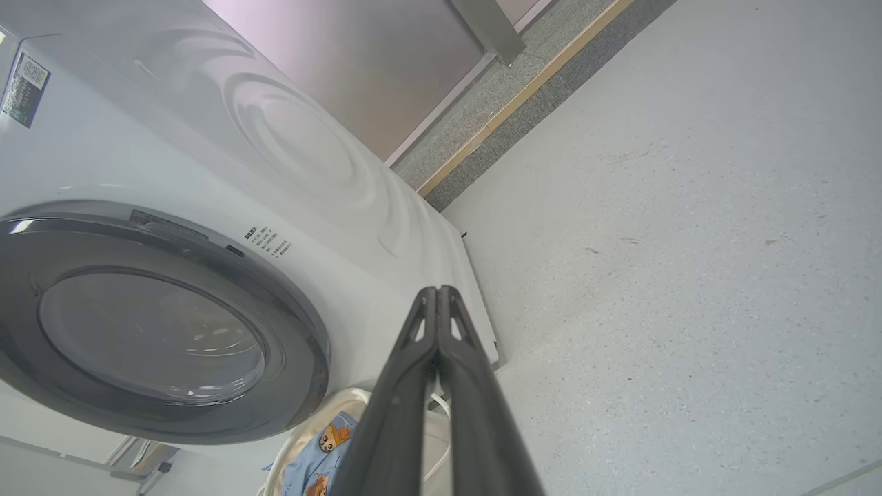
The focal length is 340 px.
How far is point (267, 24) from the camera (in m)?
1.08
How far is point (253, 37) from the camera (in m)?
1.10
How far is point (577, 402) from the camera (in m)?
0.51
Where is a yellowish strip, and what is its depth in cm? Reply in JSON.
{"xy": [473, 147], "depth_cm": 106.1}
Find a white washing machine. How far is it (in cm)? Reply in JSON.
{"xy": [224, 250], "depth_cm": 39.4}
